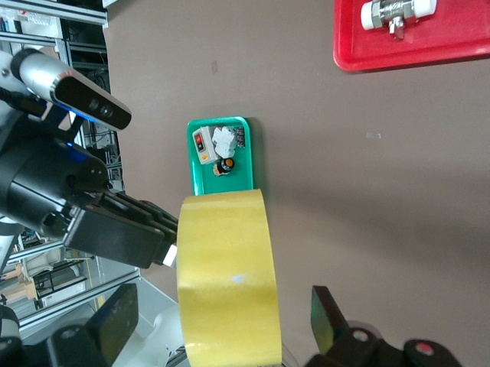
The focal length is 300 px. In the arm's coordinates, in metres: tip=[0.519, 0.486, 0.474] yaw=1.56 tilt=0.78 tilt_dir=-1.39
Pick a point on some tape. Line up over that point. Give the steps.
Tape: pixel (226, 276)
Spot straight below the gripper: (227, 292)
Offset right in the picture: about 0.000 m
Offset up in the picture: about 0.011 m
Picture right, in the arm's axes = (cos(yaw), sin(yaw)) = (cos(1.56), sin(1.56)) = (0.011, 1.000)
Picture up, in the arm's axes = (-sin(yaw), cos(yaw)) = (-1.000, 0.011)
Move = offset right * picture right + offset up * picture up = 0.000 * (0.011, 1.000) + 0.011 * (-1.000, 0.011) = (-0.011, 0.000) m
Target = tip + move = (0.519, 0.486) + (-0.011, 0.000) = (0.508, 0.486) m
Distance to move = sqrt((-0.011)^2 + 0.000^2) = 0.011 m
Lined up already (within 0.02 m)? 0.011 < 0.02, so yes
